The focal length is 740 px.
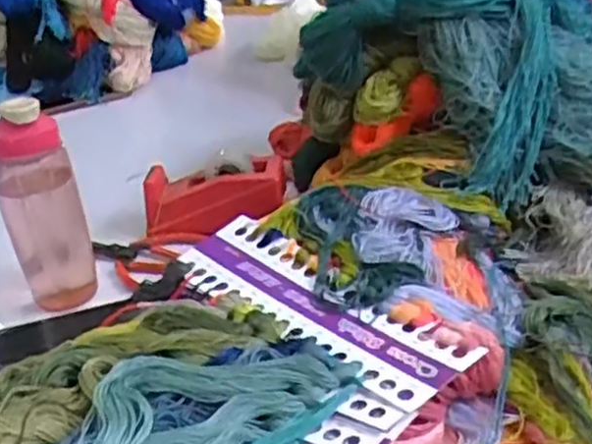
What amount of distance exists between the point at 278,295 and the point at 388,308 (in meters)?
0.083

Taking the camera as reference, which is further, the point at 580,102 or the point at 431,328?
the point at 580,102

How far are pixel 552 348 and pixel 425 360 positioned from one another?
11.9cm

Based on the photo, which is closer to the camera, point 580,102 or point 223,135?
point 580,102

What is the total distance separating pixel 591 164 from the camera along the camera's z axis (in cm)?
68.0

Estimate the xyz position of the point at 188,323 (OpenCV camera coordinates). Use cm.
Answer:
(-7.4, 7.0, 50.5)

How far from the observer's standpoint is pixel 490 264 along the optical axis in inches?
23.69

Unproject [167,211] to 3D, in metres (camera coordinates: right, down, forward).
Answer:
(-0.134, -0.011, 0.761)

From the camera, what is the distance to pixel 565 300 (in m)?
0.592

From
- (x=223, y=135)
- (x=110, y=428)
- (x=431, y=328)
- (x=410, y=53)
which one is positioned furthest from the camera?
(x=223, y=135)

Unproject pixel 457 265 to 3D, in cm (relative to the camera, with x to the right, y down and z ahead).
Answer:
(12.6, 3.4, 58.1)

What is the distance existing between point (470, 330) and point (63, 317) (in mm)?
373

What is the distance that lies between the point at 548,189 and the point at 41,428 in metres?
0.481

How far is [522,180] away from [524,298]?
5.76 inches

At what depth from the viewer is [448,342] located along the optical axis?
498mm

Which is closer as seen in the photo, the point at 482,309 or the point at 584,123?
the point at 482,309

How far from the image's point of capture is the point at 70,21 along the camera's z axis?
1200 millimetres

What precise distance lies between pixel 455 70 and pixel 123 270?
377 millimetres

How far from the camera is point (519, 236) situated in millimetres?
677

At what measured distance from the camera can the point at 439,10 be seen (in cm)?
71.3

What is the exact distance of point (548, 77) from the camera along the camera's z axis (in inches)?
26.99

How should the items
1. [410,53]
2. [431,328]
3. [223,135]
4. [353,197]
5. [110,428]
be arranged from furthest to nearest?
[223,135]
[410,53]
[353,197]
[431,328]
[110,428]

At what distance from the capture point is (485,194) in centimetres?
68.0
